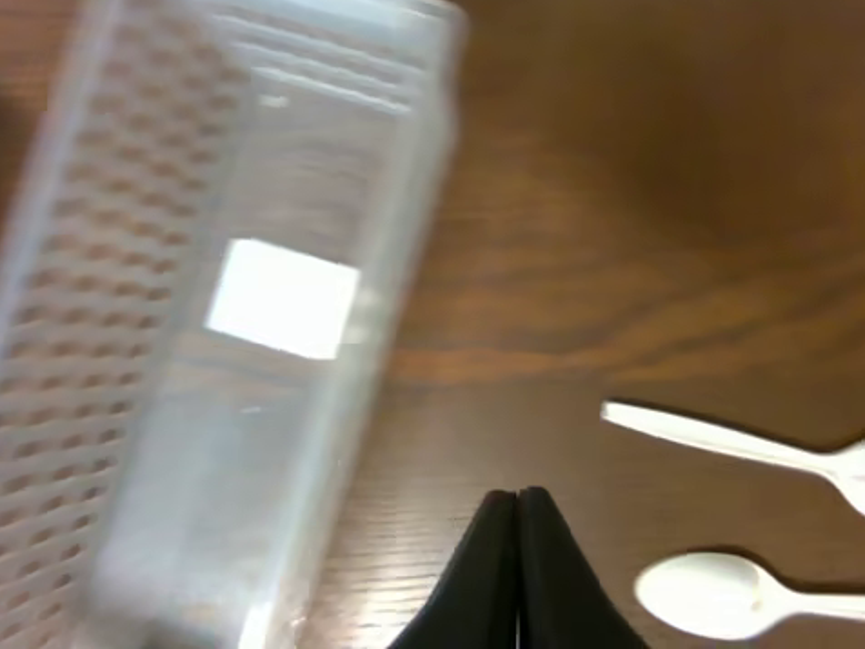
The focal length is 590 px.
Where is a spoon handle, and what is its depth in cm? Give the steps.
Pixel: (671, 428)
Edges: (602, 410), (822, 465)
Size in pixels = sqrt((822 - 602)**2 + (465 - 410)**2) = 227 px
Physical size ~ 10.4 cm
Depth = focal length * physical size / size in pixels = 590 * 10.4 / 227 = 27.0 cm
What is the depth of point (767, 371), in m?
0.27
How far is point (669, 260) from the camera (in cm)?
27.8
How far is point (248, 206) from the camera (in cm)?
28.8
